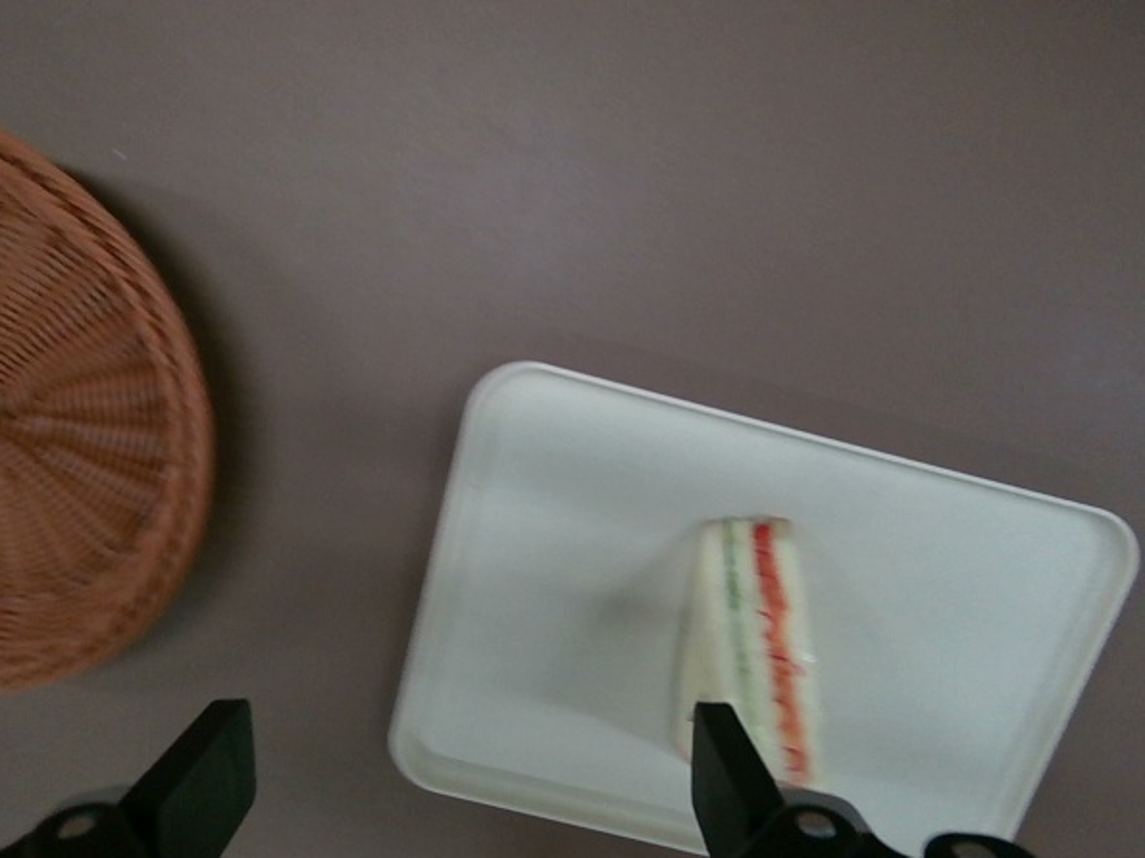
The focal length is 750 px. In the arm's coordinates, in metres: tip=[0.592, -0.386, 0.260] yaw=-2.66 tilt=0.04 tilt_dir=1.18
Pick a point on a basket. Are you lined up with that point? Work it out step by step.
Basket: at (29, 422)
Going straight down, the gripper lands at: (525, 477)
Error right in the image ~ -0.269 m
Error up in the image ~ 0.033 m
Image right, in the arm's axes = (cos(yaw), sin(yaw)) = (cos(-2.66), sin(-2.66)) = (-0.886, -0.463)
Image up, in the arm's axes = (-sin(yaw), cos(yaw)) = (0.463, -0.886)
Move = error right * image right + error up * image up = -0.269 * (-0.886, -0.463) + 0.033 * (0.463, -0.886) = (0.254, 0.095) m
New position = tip + move = (0.592, -0.386) + (0.254, 0.095) = (0.846, -0.291) m
Distance to move = sqrt(0.254**2 + 0.095**2) = 0.271 m
Lined up (within 0.02 m)? 0.271 >= 0.02, so no
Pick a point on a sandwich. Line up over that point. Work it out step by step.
Sandwich: at (755, 624)
Going straight down, the gripper lands at: (525, 477)
Error right in the image ~ 0.119 m
Error up in the image ~ -0.067 m
Image right, in the arm's axes = (cos(yaw), sin(yaw)) = (cos(-2.66), sin(-2.66)) = (-0.886, -0.463)
Image up, in the arm's axes = (-sin(yaw), cos(yaw)) = (0.463, -0.886)
Move = error right * image right + error up * image up = 0.119 * (-0.886, -0.463) + (-0.067) * (0.463, -0.886) = (-0.136, 0.004) m
New position = tip + move = (0.592, -0.386) + (-0.136, 0.004) = (0.456, -0.382) m
Distance to move = sqrt((-0.136)**2 + 0.004**2) = 0.136 m
Lined up before moving (within 0.02 m)? 0.136 >= 0.02, so no
